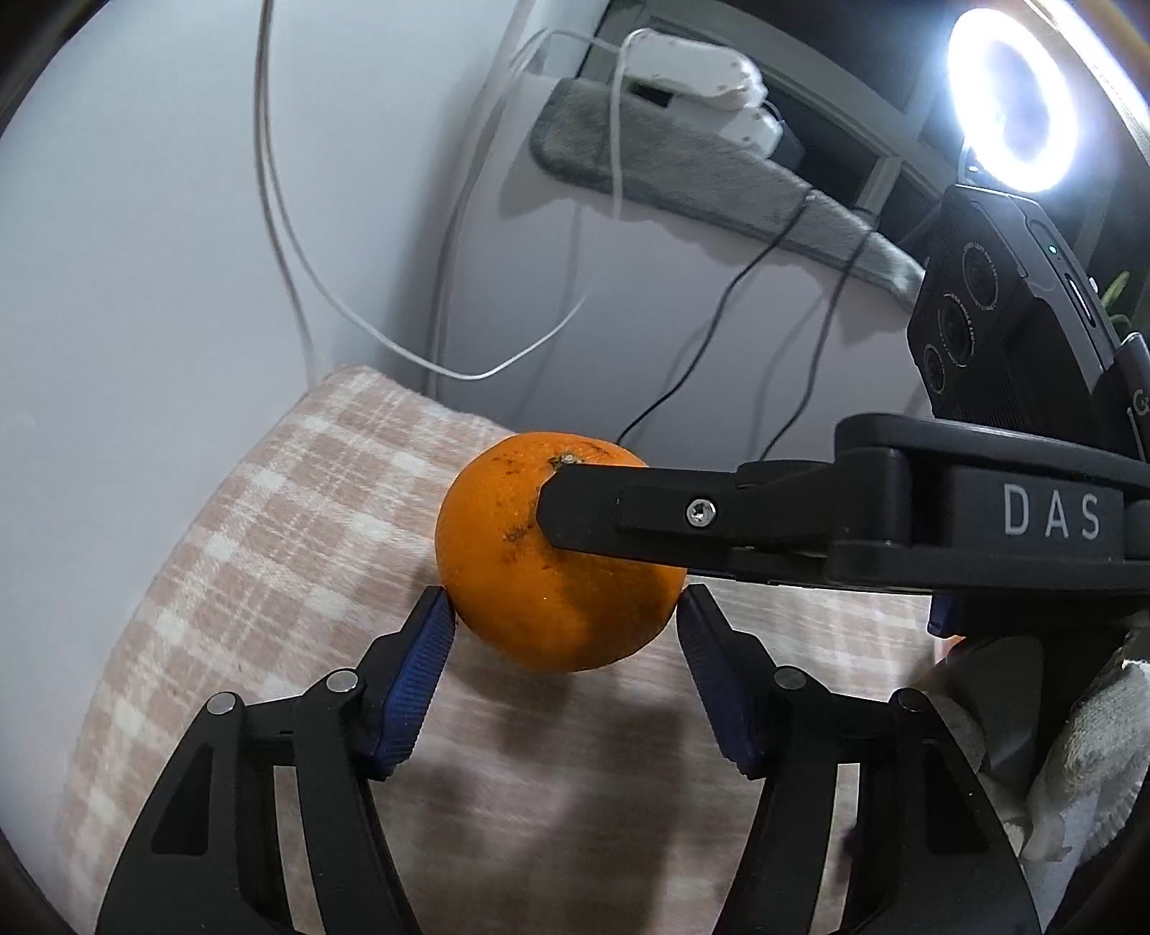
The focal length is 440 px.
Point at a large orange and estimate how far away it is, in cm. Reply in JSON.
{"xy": [560, 611], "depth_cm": 9.8}
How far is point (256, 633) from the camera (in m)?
0.116
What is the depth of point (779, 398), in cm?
38.0
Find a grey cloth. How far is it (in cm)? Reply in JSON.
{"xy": [684, 170], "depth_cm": 25.8}
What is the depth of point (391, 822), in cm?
9.4
